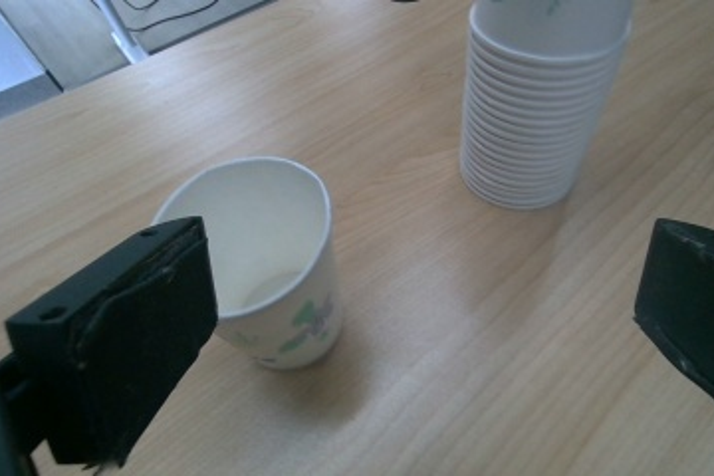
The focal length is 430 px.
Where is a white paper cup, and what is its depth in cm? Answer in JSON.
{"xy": [260, 201], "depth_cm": 19.7}
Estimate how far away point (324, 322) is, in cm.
18.6
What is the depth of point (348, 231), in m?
0.257
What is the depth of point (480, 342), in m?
0.212
